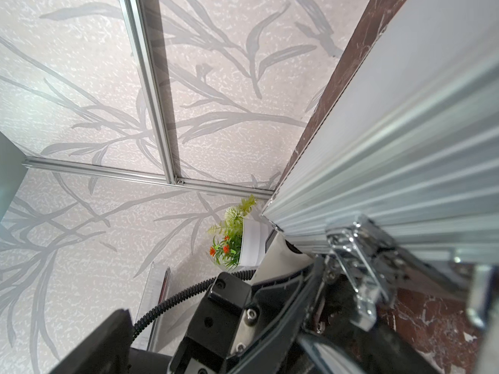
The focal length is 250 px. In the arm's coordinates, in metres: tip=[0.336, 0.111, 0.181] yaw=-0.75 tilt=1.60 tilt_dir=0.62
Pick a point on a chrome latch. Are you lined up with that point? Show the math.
Chrome latch: at (361, 262)
Going straight down, the gripper lands at: (329, 334)
Offset right in the picture ≈ 0.029 m
Offset up in the picture ≈ 0.003 m
Picture right, in the arm's axes = (cos(yaw), sin(yaw)) = (cos(-0.75), sin(-0.75)) = (0.732, -0.682)
Picture up, in the arm's axes = (-sin(yaw), cos(yaw)) = (0.682, 0.732)
Move = offset right * picture right + offset up * picture up = 0.029 * (0.732, -0.682) + 0.003 * (0.682, 0.732) = (0.023, -0.018) m
Target = tip + move = (0.336, 0.111) + (0.023, -0.018) = (0.359, 0.093) m
Length of the move = sqrt(0.023^2 + (-0.018)^2) = 0.029 m
Lined up (within 0.02 m)? 0.029 >= 0.02, so no
